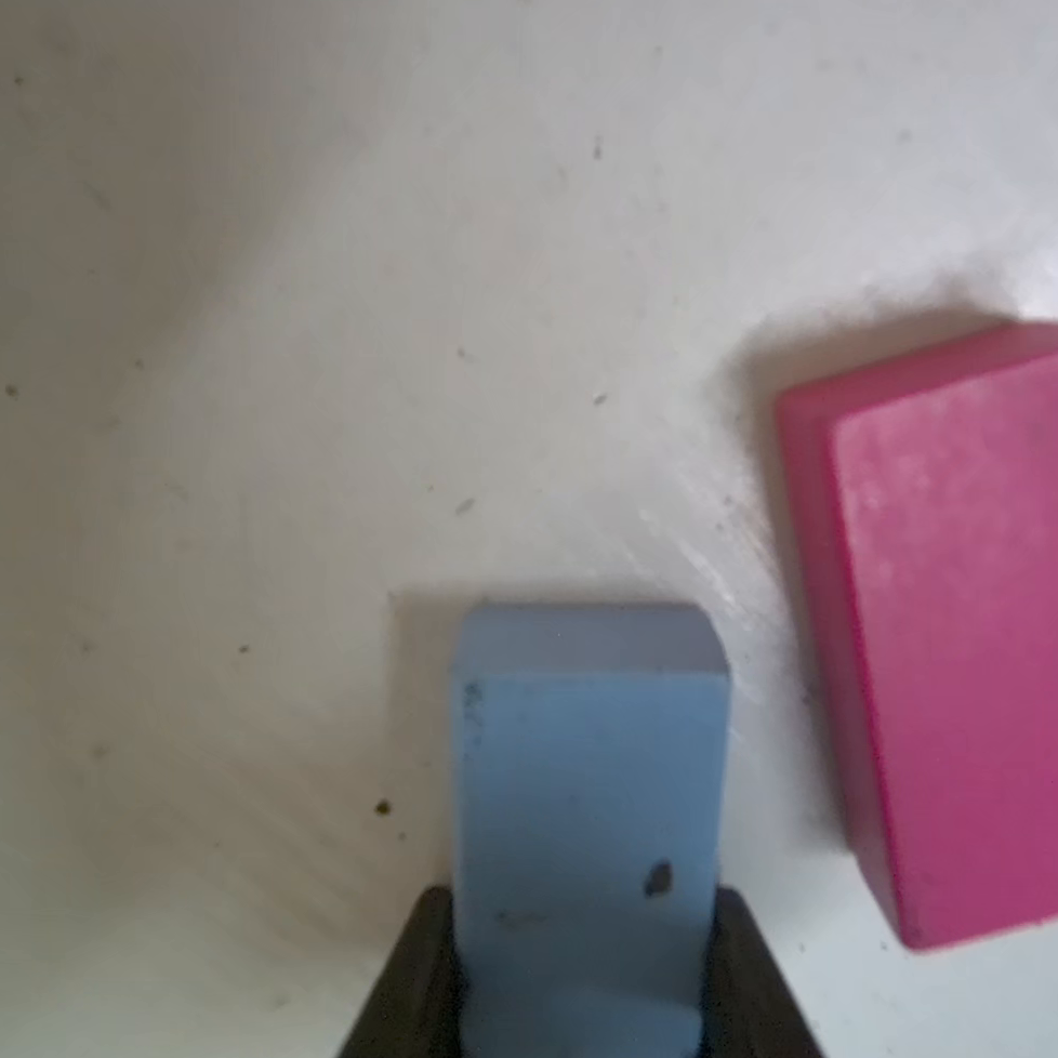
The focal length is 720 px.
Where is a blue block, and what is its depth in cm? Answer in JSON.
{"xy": [589, 691], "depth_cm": 7.1}
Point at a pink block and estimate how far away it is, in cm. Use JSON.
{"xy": [956, 452], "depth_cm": 6.5}
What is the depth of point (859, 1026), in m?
0.104
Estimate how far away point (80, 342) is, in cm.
7.3
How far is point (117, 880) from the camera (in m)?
0.093
